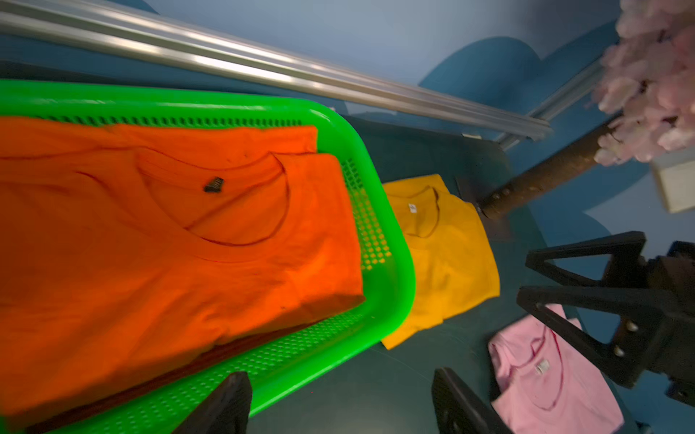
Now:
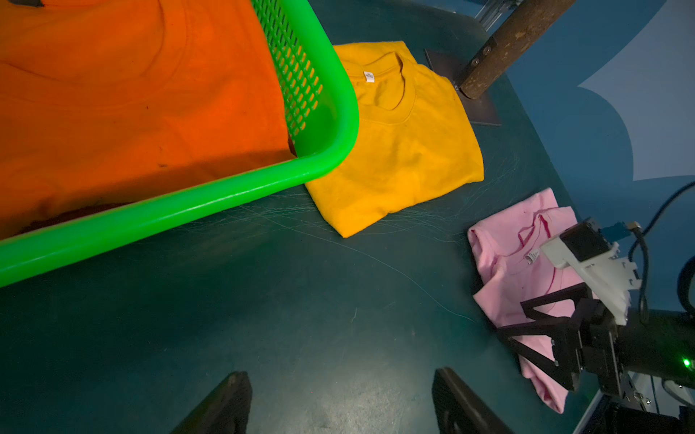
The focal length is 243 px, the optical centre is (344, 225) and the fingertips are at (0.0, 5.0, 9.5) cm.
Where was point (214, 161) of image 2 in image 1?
[312, 301]
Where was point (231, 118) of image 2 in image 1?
[324, 266]
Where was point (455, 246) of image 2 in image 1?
[474, 356]
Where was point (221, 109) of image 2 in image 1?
[319, 260]
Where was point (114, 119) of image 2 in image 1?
[255, 272]
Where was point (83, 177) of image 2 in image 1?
[240, 319]
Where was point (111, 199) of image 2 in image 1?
[251, 333]
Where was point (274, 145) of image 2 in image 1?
[352, 289]
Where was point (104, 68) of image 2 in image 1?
[250, 232]
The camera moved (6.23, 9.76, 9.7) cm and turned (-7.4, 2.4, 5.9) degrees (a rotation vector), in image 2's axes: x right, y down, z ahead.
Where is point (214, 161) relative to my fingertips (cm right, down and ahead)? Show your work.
Same point in image 1: (312, 301)
Lens distortion: small, but non-square pixels can throw off triangulation
Estimated depth ~ 19.5 cm
Right of the camera ~ -10.5 cm
Down from the camera ~ -4.8 cm
Offset = (right, down, depth) - fingertips = (-10.5, -4.8, 19.5) - (0.0, 5.0, 9.5) = (-10.5, -9.8, 10.0) cm
Would the fingertips close on that exact spot? no
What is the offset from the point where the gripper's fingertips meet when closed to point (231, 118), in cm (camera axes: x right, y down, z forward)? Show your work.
Same point in image 1: (324, 266)
Lens distortion: small, but non-square pixels can throw off triangulation
Estimated depth ~ 20.9 cm
Right of the camera ~ -9.8 cm
Down from the camera ~ -8.6 cm
Offset = (right, down, depth) - fingertips = (-9.8, -8.6, 20.9) - (0.0, 5.0, 9.5) = (-9.8, -13.6, 11.4) cm
Would the fingertips close on that exact spot? no
